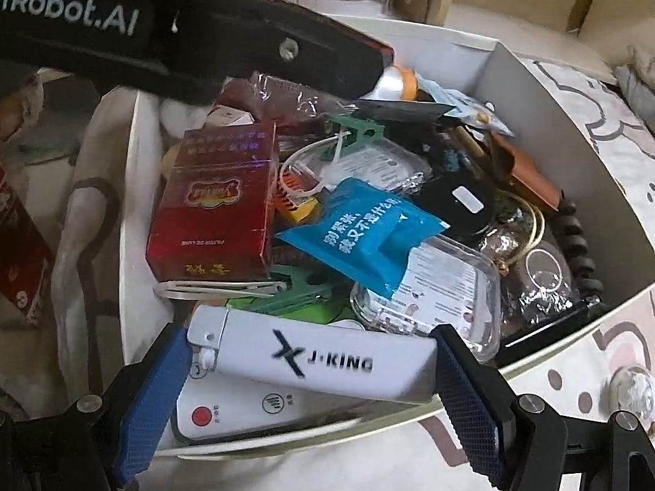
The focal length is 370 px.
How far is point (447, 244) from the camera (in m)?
0.196
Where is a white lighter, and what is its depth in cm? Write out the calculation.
Pixel: (325, 359)
Endpoints: (306, 389), (316, 324)
Size in the image = sqrt((316 - 306)^2 + (389 - 324)^2) = 66 px
True size: about 2.0 cm
Distance = focal length * true size / size in the image = 370 * 2.0 / 66 = 11.2 cm
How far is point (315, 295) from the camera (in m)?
0.167
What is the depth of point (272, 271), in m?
0.173
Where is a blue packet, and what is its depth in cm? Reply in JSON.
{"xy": [368, 229], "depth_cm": 16.6}
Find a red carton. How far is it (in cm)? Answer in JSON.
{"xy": [216, 208], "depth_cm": 16.8}
